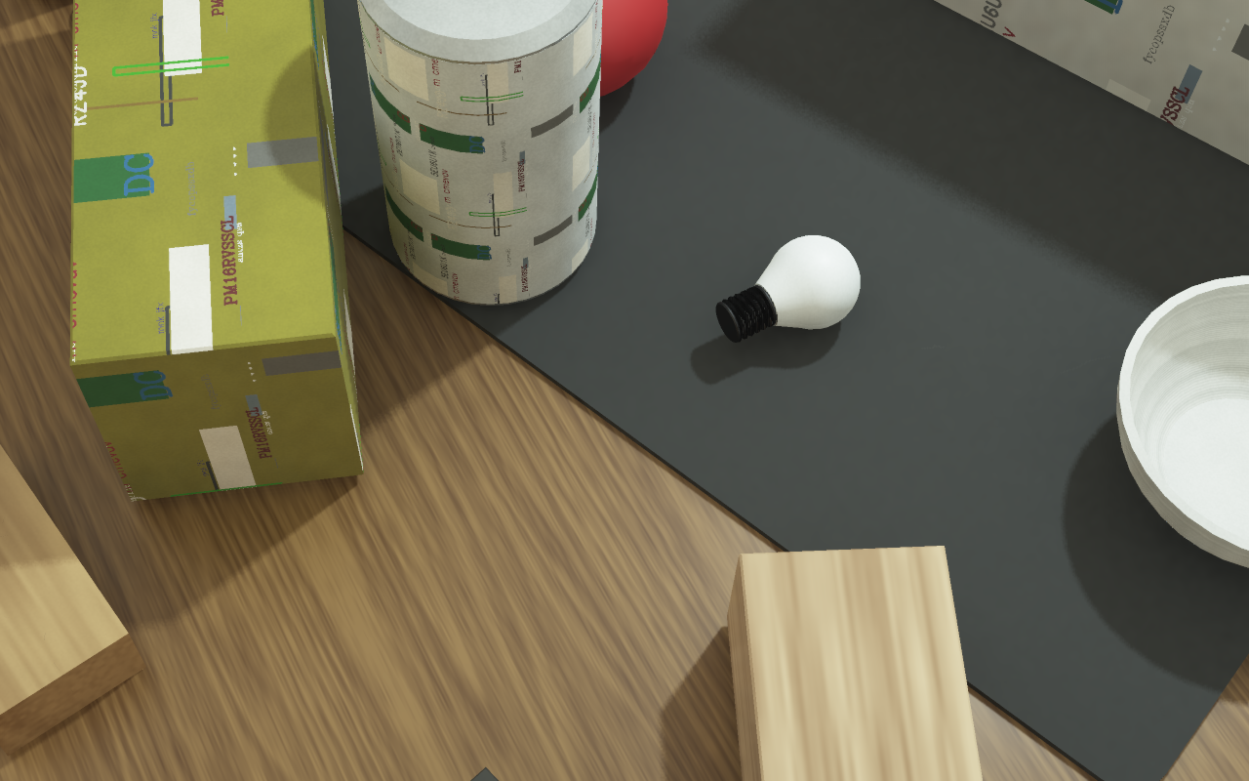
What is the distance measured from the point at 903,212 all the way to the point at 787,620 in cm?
17.6

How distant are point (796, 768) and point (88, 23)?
289 millimetres

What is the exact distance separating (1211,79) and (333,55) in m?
0.29

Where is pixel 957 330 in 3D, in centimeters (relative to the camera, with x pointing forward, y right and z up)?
(56.6, 10.5, 1.9)

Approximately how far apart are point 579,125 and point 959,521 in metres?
0.16

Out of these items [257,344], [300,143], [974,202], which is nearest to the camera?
[257,344]

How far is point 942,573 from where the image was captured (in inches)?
18.73

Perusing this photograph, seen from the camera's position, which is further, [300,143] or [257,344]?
[300,143]

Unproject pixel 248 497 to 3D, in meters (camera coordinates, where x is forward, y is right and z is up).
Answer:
(0.531, -0.111, -0.032)

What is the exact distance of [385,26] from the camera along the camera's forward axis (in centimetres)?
46.6

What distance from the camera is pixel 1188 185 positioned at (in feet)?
1.96

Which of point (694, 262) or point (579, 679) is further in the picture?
point (694, 262)

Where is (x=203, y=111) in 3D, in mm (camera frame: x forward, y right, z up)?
(502, -117, 78)

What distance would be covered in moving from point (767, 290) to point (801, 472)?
56 millimetres

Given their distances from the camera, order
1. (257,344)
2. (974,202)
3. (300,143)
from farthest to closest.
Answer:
(974,202) → (300,143) → (257,344)

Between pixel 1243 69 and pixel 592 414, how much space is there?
9.26 inches

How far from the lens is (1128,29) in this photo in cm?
59.0

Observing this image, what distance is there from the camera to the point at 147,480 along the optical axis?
517 millimetres

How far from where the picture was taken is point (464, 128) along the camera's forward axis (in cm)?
48.6

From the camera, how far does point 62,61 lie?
0.61 m

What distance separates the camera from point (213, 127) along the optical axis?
1.639 feet

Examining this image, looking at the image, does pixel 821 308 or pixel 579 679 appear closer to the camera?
pixel 579 679

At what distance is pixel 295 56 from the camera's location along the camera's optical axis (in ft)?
1.68
